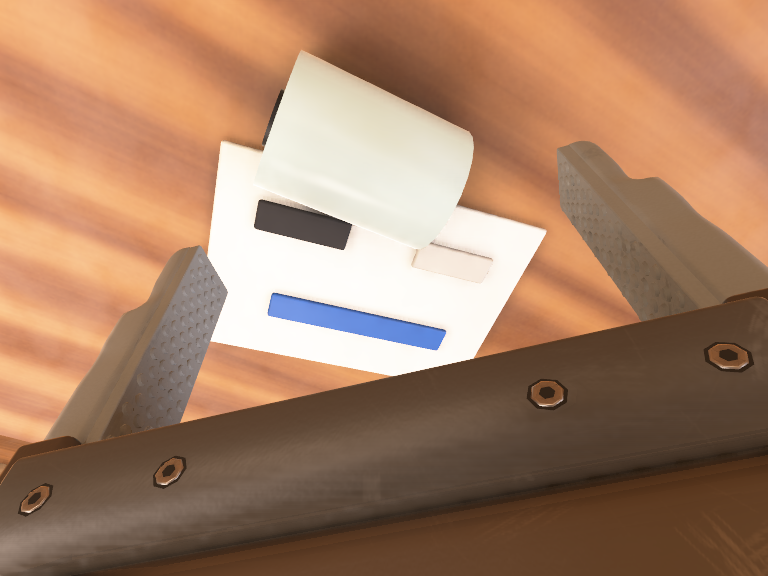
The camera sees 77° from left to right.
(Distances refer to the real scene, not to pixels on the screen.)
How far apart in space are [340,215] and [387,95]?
4.7 centimetres

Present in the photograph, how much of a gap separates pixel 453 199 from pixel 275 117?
0.068 m

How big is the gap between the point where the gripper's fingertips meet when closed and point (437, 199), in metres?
0.036

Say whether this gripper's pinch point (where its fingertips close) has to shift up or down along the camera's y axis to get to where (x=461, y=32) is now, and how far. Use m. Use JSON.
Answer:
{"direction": "up", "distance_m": 0.081}

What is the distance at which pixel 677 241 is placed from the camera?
92 mm

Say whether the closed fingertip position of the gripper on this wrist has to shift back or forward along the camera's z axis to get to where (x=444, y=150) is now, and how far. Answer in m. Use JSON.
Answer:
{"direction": "forward", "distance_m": 0.024}

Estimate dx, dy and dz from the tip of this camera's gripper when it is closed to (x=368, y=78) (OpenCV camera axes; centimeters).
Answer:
(-0.5, -6.7, 4.8)

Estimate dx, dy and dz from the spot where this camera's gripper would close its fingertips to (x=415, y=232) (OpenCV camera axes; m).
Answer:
(0.014, -0.002, 0.035)

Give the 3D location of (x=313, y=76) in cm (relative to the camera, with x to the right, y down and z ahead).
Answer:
(-2.4, -7.1, 16.3)

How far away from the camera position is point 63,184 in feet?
0.726

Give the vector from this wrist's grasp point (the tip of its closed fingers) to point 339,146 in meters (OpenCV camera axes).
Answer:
(-0.013, -0.029, 0.013)

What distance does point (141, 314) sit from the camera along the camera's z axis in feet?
0.413

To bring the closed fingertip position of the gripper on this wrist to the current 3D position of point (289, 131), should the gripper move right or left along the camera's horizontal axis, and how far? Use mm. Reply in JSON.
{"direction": "left", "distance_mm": 29}

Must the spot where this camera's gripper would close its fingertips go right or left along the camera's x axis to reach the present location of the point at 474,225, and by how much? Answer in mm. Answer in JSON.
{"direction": "right", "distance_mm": 46}

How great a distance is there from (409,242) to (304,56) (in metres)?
0.077

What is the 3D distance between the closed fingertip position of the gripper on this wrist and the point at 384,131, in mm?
39

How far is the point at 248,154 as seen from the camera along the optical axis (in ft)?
0.699

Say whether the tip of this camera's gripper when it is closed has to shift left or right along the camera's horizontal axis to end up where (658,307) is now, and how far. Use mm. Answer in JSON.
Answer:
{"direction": "right", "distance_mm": 56}

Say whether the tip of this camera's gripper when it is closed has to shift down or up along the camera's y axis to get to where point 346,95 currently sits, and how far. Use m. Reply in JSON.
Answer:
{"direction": "up", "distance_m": 0.046}

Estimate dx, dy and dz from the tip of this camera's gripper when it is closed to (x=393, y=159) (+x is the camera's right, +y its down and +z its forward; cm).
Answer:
(0.5, -2.5, 1.8)
